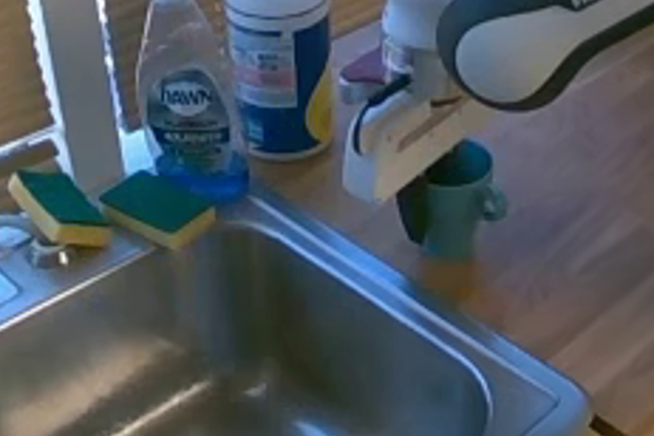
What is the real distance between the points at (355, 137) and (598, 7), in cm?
24.2
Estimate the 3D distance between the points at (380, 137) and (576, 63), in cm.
19.1
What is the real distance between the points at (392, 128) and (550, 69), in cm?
17.3
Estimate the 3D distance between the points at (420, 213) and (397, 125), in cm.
13.3
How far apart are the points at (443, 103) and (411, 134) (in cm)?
3.7
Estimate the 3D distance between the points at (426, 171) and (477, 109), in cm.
7.4
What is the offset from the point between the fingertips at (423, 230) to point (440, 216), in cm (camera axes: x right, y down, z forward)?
1.6, -1.4, -0.4
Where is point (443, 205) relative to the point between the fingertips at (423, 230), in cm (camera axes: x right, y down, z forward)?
1.8, -2.5, -1.3
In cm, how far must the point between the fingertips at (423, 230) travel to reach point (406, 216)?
4.0
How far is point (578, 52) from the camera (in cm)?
76.4
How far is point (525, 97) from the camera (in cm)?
78.9
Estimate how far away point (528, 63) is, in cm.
77.2
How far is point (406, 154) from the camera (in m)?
0.94
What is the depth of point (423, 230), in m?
1.03
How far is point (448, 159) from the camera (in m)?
1.02
